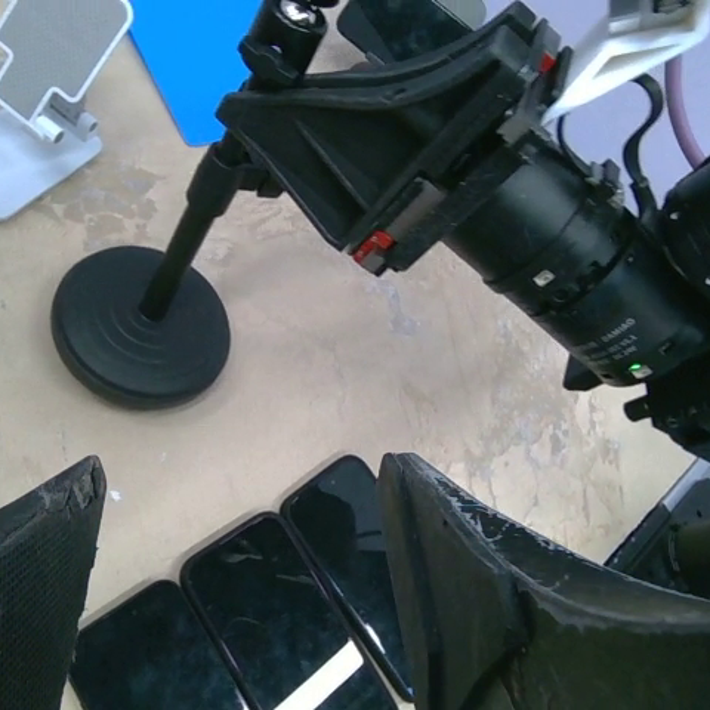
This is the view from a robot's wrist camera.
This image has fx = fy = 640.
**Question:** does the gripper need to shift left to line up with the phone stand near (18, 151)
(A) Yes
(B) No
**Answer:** A

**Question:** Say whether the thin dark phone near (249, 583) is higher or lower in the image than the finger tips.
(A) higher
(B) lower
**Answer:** B

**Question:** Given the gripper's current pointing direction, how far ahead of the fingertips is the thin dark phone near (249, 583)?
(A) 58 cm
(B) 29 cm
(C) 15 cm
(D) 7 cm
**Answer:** D

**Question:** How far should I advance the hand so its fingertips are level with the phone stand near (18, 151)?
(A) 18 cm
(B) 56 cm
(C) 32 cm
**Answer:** C

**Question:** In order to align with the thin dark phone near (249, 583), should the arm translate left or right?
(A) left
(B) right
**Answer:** A

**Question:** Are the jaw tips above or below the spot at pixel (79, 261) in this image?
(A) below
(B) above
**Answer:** A

